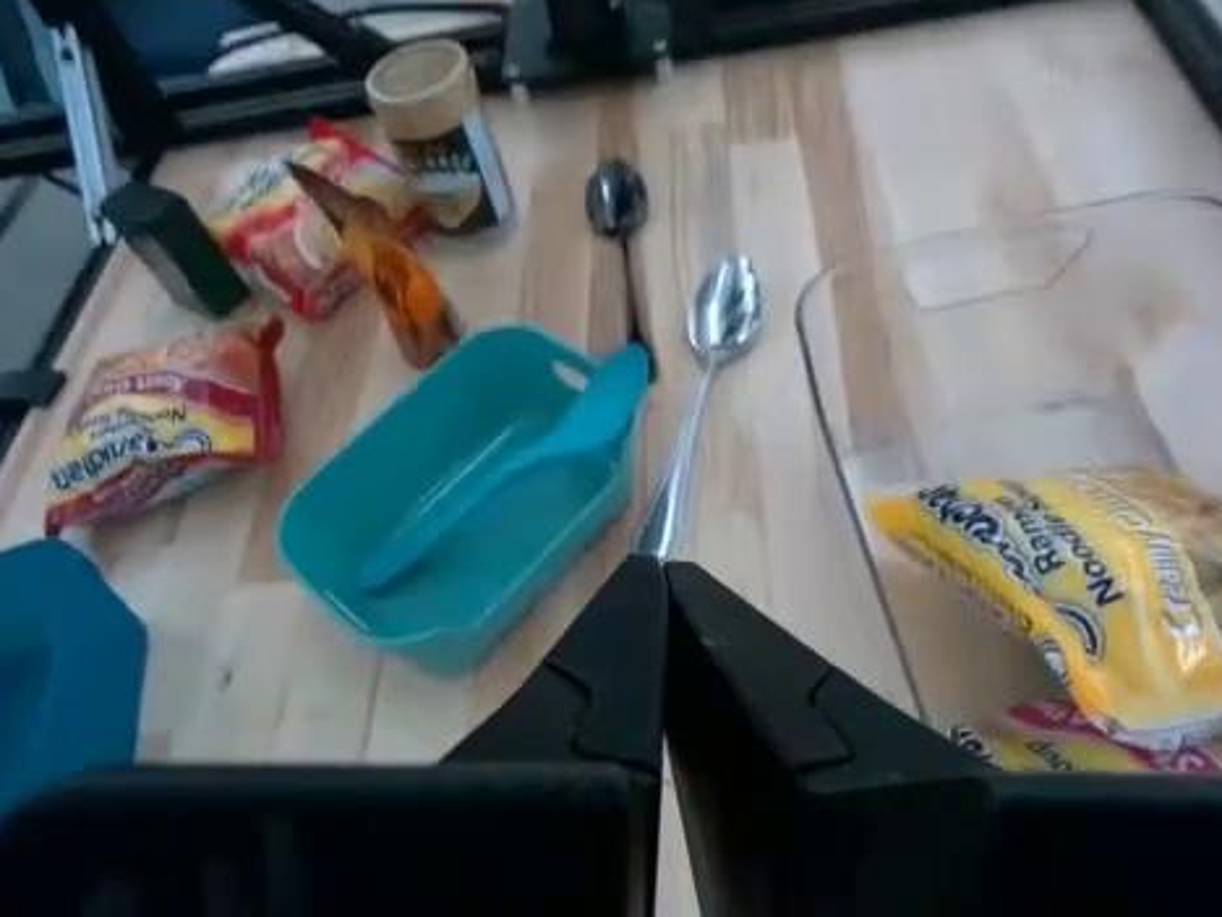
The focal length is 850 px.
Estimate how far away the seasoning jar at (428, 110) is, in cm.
47.3
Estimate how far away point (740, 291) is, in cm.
45.3
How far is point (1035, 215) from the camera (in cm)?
46.3
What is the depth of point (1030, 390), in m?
0.399
